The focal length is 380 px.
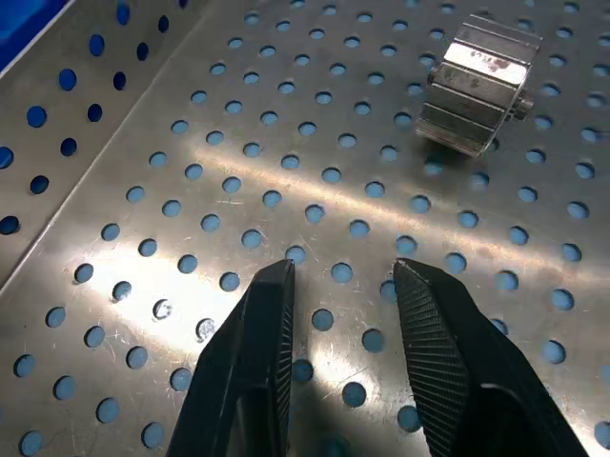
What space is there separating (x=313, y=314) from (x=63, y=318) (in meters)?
0.07

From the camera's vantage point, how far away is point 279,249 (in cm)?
11.7

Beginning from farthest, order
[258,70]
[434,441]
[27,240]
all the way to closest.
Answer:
[258,70], [27,240], [434,441]

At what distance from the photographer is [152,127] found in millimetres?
137

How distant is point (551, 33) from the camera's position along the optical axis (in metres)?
0.15

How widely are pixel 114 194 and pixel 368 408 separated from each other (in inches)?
4.06

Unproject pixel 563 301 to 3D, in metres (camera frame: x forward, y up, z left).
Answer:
(0.108, -0.021, -0.076)

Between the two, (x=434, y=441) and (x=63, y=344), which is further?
(x=63, y=344)

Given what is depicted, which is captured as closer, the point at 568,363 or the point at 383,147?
the point at 568,363

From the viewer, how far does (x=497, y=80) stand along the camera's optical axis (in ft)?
0.33

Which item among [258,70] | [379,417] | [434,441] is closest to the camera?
[434,441]

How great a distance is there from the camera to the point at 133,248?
11.9cm

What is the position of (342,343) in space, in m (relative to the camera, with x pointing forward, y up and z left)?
(0.105, -0.032, -0.012)

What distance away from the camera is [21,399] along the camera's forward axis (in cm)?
10.3

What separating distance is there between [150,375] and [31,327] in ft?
0.13

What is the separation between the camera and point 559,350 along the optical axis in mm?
103

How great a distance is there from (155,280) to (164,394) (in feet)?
0.11

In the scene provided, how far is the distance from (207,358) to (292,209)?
0.07 meters

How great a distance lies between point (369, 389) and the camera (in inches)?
3.95

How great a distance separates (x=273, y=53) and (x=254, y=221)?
0.239ft

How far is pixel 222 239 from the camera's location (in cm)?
11.9

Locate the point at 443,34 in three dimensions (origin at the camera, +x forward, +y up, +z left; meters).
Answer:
(0.149, 0.078, -0.057)

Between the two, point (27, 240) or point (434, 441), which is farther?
point (27, 240)
